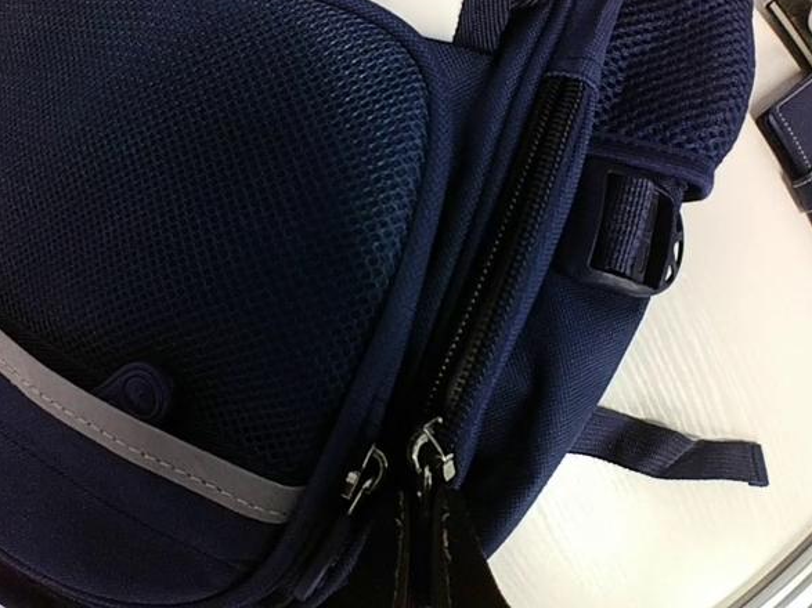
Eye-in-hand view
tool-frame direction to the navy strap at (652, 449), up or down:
down
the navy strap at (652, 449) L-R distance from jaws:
right by 4.2 in
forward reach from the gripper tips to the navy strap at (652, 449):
3.0 in
